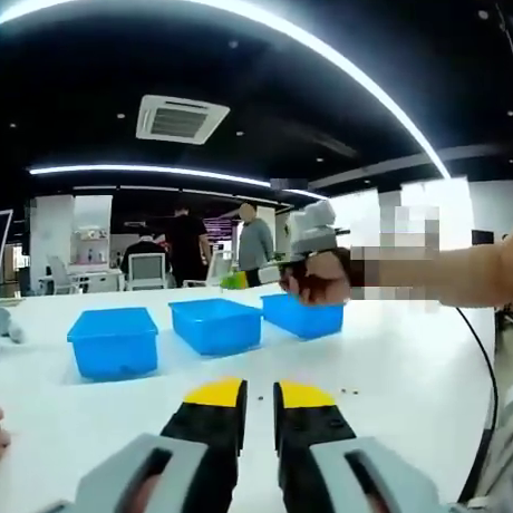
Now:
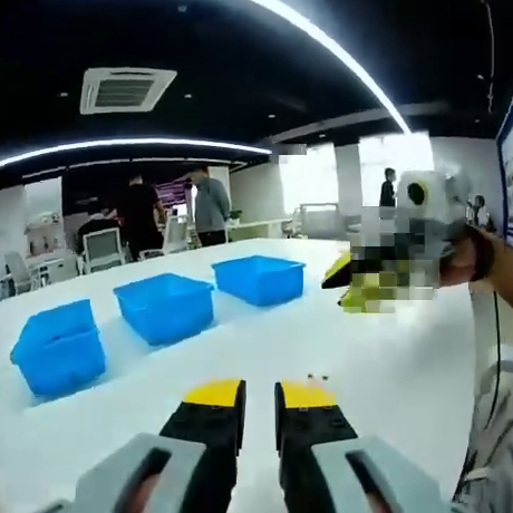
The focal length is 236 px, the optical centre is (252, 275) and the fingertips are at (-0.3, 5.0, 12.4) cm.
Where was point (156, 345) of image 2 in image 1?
[206, 355]
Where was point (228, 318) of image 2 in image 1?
[273, 343]
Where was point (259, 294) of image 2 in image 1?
[302, 327]
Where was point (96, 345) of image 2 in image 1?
[151, 345]
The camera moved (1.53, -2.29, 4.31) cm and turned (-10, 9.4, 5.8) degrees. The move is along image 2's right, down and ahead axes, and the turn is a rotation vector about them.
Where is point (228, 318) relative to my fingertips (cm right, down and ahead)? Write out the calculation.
Same point in image 1: (273, 343)
Lens distortion: small
Without the rotation = (273, 343) rotated by (10, -9.4, -5.8) degrees = (239, 300)
Parallax in y = 300 - 318 = -18 px
Pixels from centre = 300 - 275 = 25 px
Depth = (focal length * move down - pixels from centre * move ahead) / parallax = (236 * (-2.29) - 25 * 4.31) / (-18) = (-540.44 - 107.75) / (-18) = -648.19 / (-18) = 36.0 cm
Right of the camera = (x - centre x) * depth / focal length = (228 - 252) * 36.0 / 236 = -3.7 cm
Down from the camera = (y - centre y) * depth / focal length = (318 - 275) * 36.0 / 236 = 6.6 cm
From the fingertips = (right, down, depth) - fingertips = (-3.7, 6.6, 36.0) - (-0.3, 5.0, 12.4) = (-3.4, 1.6, 23.6) cm
If I closed now, would that point be between the fingertips? no
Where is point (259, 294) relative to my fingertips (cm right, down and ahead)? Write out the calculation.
Same point in image 1: (302, 327)
Lens distortion: too large to triangulate
Estimated depth: about 37.8 cm
Right of the camera = (x - centre x) * depth / focal length = (259 - 252) * 37.8 / 236 = 1.1 cm
Down from the camera = (y - centre y) * depth / focal length = (294 - 275) * 37.8 / 236 = 3.0 cm
From the fingertips = (right, down, depth) - fingertips = (1.1, 3.0, 37.8) - (-0.3, 5.0, 12.4) = (1.4, -2.0, 25.4) cm
If I closed now, would that point be between the fingertips? no
